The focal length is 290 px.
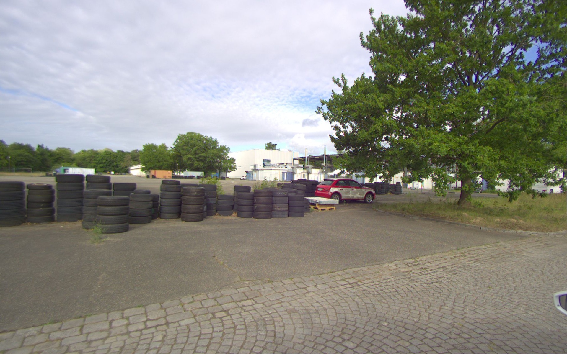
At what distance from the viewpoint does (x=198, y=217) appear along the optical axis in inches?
358

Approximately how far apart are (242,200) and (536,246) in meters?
8.30

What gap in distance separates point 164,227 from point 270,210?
4096mm

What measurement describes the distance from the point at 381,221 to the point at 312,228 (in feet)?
9.50

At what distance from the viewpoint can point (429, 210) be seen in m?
12.0

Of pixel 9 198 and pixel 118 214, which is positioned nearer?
pixel 118 214

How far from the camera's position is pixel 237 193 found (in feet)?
35.0

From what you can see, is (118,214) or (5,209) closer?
(118,214)

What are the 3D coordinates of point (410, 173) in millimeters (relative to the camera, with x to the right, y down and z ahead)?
(4142, -167, 9631)

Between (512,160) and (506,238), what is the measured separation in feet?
9.42

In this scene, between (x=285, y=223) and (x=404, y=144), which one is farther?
(x=404, y=144)

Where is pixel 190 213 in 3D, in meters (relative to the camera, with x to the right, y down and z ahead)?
(-2.89, 1.00, 8.86)

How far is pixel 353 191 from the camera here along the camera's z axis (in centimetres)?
1742

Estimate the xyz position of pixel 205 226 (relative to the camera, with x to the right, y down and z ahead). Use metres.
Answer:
(-2.17, 1.22, 7.81)

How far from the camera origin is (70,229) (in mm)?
6880

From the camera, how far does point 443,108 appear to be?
29.9ft

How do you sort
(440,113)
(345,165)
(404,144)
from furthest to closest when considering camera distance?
(345,165), (404,144), (440,113)

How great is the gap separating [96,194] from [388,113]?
1035 centimetres

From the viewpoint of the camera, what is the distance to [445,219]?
1082 centimetres

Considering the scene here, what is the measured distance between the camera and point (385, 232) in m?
7.80

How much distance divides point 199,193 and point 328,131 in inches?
299

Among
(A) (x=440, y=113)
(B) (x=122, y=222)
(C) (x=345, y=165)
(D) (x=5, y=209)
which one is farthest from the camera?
(C) (x=345, y=165)

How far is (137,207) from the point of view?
8.24 m
